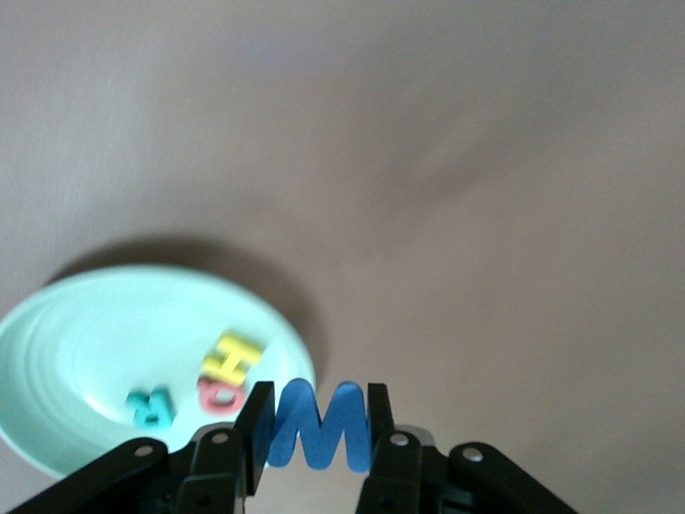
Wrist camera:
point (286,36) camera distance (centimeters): 20.5
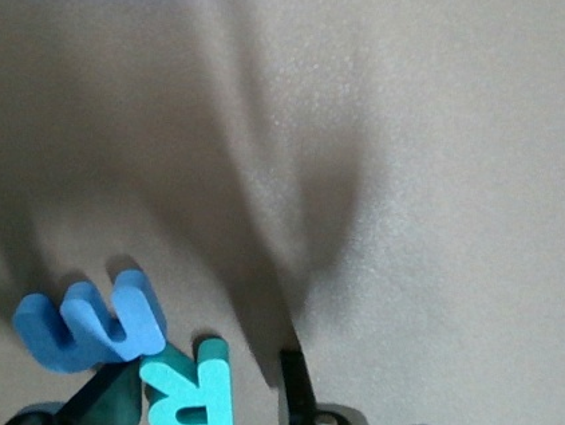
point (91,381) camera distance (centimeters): 13.4
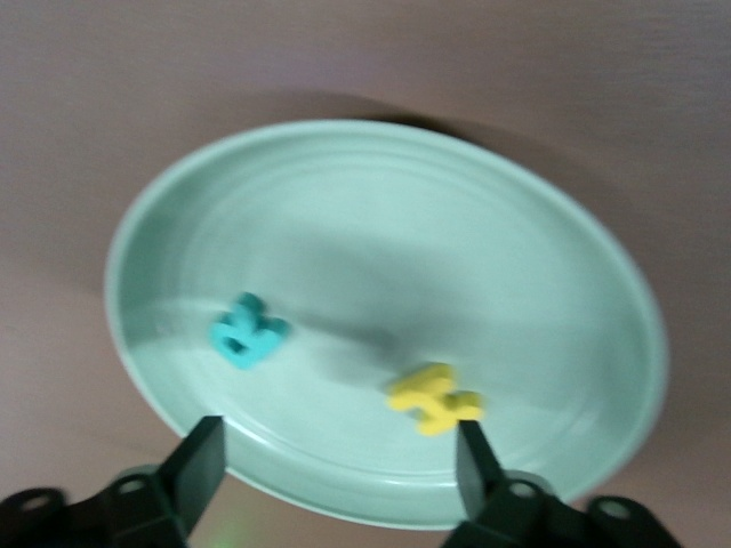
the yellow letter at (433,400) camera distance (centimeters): 18.1
